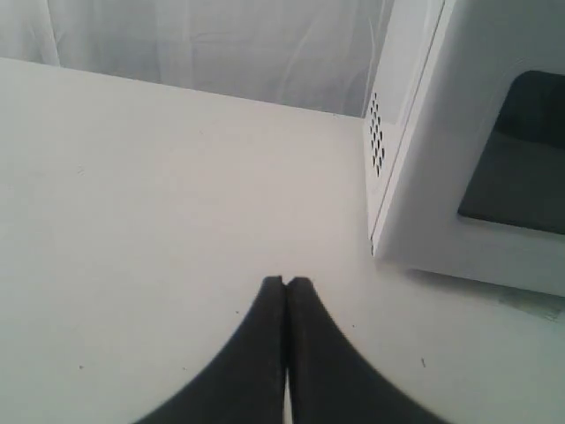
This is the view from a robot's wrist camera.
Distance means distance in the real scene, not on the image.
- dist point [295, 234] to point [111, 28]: 53.6 cm.
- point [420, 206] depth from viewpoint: 32.1 cm.
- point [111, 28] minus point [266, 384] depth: 66.4 cm.
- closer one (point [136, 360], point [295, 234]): Point [136, 360].
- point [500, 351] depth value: 32.6 cm.
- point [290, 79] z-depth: 71.8 cm.
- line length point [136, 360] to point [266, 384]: 24.0 cm.
